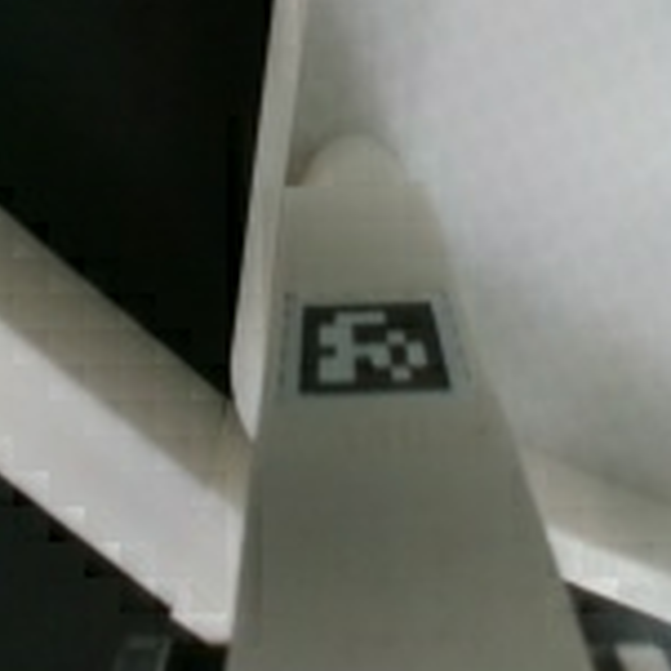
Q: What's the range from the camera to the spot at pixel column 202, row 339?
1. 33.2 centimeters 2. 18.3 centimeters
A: 2. 18.3 centimeters
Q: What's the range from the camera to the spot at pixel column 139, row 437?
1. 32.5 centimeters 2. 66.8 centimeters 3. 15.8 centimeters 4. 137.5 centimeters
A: 3. 15.8 centimeters
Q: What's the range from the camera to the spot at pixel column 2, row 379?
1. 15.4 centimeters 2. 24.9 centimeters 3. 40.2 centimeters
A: 1. 15.4 centimeters
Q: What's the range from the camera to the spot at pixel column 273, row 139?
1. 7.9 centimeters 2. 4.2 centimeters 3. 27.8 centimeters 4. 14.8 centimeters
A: 4. 14.8 centimeters
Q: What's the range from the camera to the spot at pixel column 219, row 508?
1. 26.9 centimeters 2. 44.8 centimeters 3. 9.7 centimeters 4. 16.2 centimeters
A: 4. 16.2 centimeters
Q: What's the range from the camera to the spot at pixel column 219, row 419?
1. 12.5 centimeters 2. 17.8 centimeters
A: 2. 17.8 centimeters
